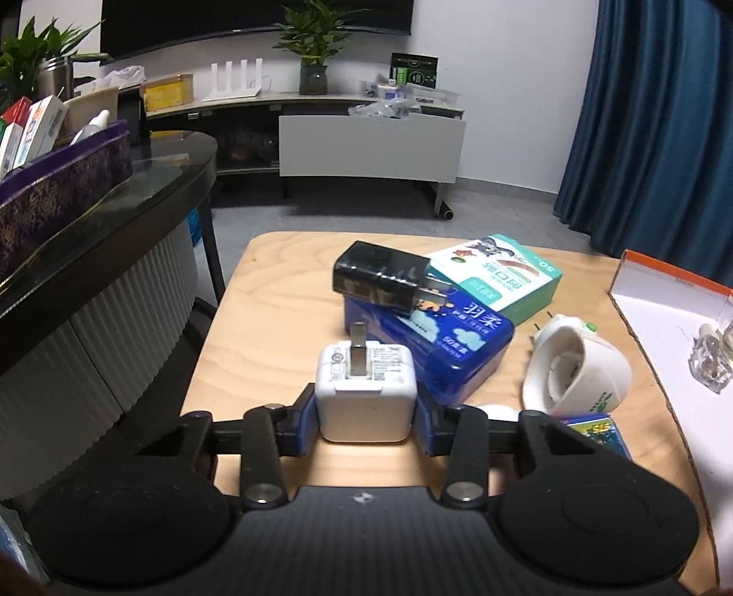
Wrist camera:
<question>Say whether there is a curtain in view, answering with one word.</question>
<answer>Yes</answer>
<question>Which is closest to the camera between the white plug charger at <367, 390> and the green box at <500, 279>? Return JSON.</question>
<answer>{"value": "white plug charger"}</answer>
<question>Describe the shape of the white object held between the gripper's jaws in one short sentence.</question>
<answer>It is roughly a cube with rounded edges.</answer>
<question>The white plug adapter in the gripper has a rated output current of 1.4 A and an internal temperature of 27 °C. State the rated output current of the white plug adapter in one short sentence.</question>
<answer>The white plug adapter's rated output current is 1.4 A.</answer>
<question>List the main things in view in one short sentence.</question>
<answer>There are white and black plug adapters, a blue box, a green and white box, a round white plug-in device, a wooden table, potted plants and a blue curtain.</answer>
<question>How far back from the lens is the blue box at <458, 353>? Answer in centimeters. Return JSON.</question>
<answer>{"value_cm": 16.4}</answer>
